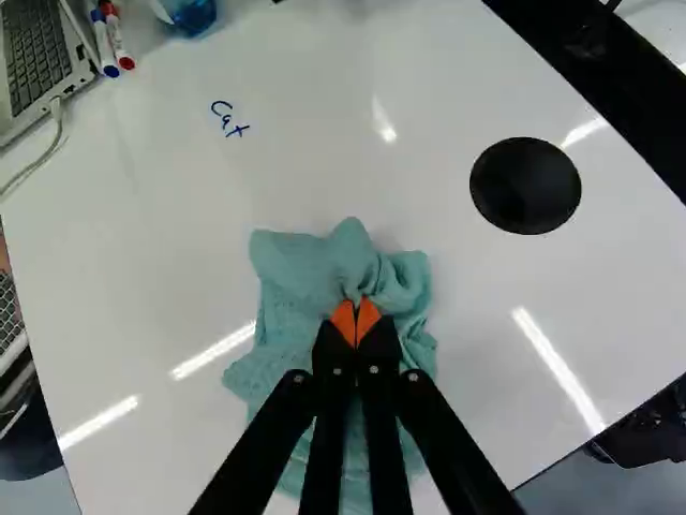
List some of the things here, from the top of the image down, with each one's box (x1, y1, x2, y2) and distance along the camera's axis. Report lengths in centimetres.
- red marker: [100, 1, 135, 71]; 28.9 cm
- blue marker: [90, 9, 120, 78]; 29.0 cm

